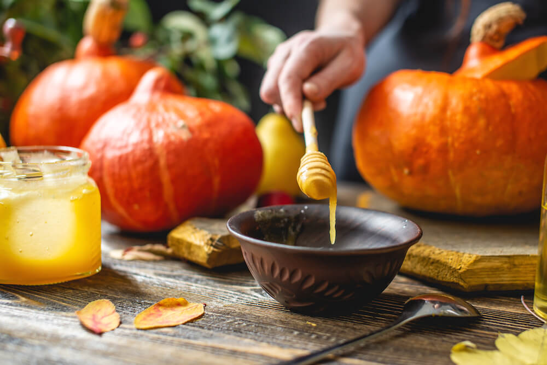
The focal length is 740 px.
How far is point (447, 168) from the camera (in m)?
0.638
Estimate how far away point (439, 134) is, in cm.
63.4
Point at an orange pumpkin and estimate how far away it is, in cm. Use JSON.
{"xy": [171, 156], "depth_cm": 63.3}
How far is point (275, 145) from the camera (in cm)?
84.1
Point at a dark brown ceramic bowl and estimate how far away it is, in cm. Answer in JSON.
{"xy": [321, 260], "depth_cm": 45.2}
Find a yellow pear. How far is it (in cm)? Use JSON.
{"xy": [279, 154], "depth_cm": 83.7}
